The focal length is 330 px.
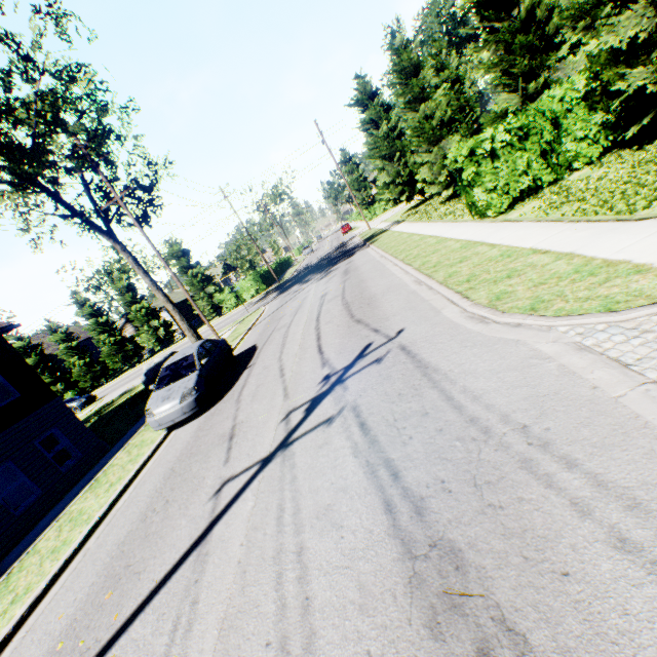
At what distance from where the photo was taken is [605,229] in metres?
6.29

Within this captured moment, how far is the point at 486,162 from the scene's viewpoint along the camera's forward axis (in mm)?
10953

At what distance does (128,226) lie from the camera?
917 inches

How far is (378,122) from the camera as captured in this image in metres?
28.9

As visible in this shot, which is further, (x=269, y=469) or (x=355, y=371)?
(x=355, y=371)

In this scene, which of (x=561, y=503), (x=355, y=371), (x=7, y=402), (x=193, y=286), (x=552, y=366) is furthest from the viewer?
(x=193, y=286)

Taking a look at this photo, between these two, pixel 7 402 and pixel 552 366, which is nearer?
pixel 552 366

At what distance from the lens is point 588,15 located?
1995cm

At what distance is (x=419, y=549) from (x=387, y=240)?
19930 millimetres

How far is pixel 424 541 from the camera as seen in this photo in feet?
9.68

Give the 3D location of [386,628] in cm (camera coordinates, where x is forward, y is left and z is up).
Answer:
(252, -44, -230)

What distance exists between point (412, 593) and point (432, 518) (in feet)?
2.13

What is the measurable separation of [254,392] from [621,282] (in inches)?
315

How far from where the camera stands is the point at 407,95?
20.0 metres

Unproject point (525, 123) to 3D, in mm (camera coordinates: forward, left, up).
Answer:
(10945, -6550, 6824)

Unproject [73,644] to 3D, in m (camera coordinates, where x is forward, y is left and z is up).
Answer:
(4.21, 3.27, -4.04)

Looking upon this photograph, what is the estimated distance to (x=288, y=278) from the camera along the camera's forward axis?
3744 centimetres

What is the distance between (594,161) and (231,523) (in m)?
15.0

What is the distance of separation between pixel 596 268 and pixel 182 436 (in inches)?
393

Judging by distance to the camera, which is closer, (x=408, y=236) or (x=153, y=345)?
(x=408, y=236)

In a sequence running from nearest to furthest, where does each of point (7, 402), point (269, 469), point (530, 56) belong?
point (269, 469)
point (7, 402)
point (530, 56)

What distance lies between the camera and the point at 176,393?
383 inches

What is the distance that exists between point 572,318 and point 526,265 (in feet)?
8.74
